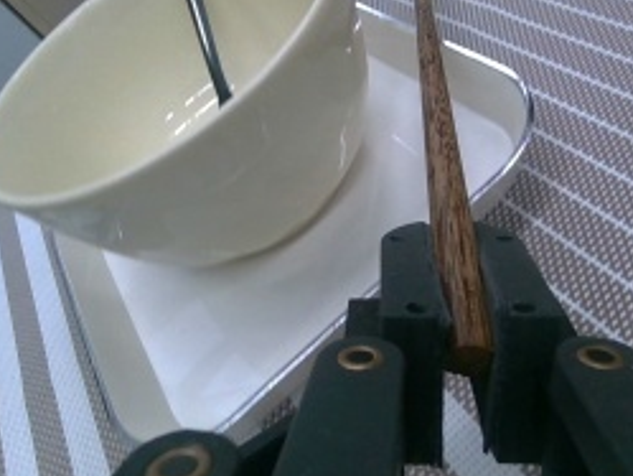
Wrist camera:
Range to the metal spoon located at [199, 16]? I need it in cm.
It's roughly 19.6 centimetres from the lens.
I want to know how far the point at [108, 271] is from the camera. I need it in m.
Close to 0.226 metres.
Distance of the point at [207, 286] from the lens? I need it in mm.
Depth: 194 millimetres.
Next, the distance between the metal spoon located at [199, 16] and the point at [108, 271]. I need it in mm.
They're about 102 millimetres apart.
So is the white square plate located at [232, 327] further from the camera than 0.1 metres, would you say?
Yes
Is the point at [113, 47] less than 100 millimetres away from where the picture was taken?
No
